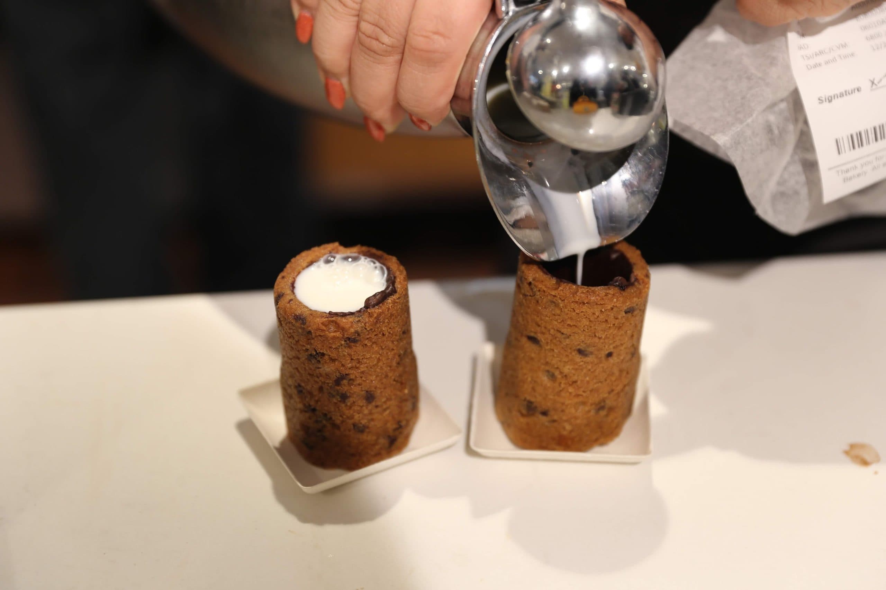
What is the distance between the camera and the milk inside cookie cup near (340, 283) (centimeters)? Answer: approximately 43.6 cm
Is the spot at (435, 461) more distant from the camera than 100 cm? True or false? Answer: false
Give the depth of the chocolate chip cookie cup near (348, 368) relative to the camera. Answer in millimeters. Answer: approximately 425 mm
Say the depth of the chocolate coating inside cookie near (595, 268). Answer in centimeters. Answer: approximately 45.9 cm
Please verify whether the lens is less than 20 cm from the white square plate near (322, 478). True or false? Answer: false
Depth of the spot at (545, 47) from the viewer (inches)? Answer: approximately 14.5 in
